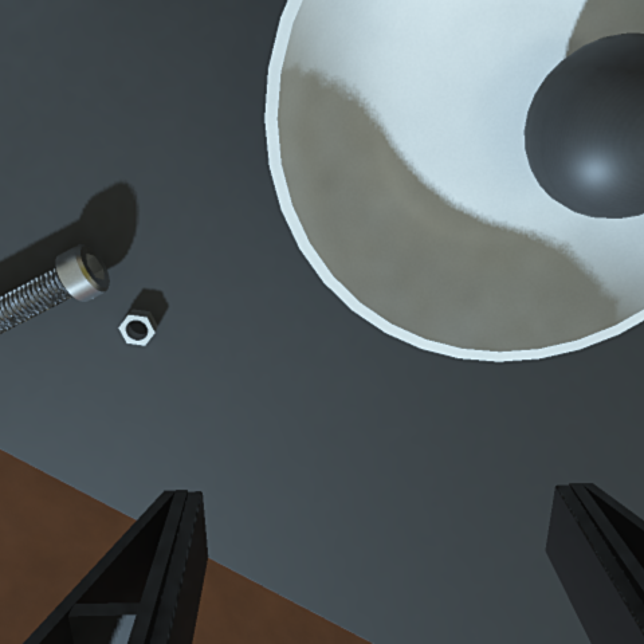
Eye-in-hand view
Work out how the tool tip must move in its own frame to touch the ball located at (623, 125). Measure in m. Positive means left and up and forward.
Answer: [-0.058, +0.048, +0.067]
Is the nut located at (134, 336) leftward or rightward of the gripper?
Answer: left
how far ahead along the gripper direction is the bolt located at (38, 295)
Measure in m.
Answer: 0.103
how much the gripper must go left-right, up-down and front-back for touching the bowl located at (459, 187) in m? Positive means left and up and forward.
Answer: [-0.034, +0.028, +0.110]
